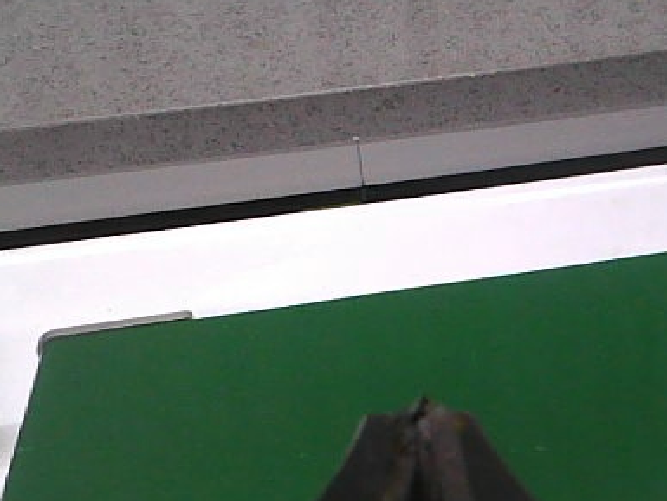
<question>How far from the spot at 359,300 is the spot at 208,236?
A) 7.8 inches B) 12.3 inches</question>
<answer>A) 7.8 inches</answer>
<question>Distance from the spot at 104,75 to the spot at 459,201?
A) 6.8 inches B) 10.1 inches</question>
<answer>B) 10.1 inches</answer>
<question>In this picture, how far from the camera is the spot at 99,238?
A) 24.6 inches B) 45.2 inches C) 13.3 inches</question>
<answer>A) 24.6 inches</answer>
<question>need distance the spot at 99,238 to the spot at 122,196
A) 5.4 inches B) 0.7 inches C) 2.8 inches D) 1.4 inches</question>
<answer>D) 1.4 inches</answer>
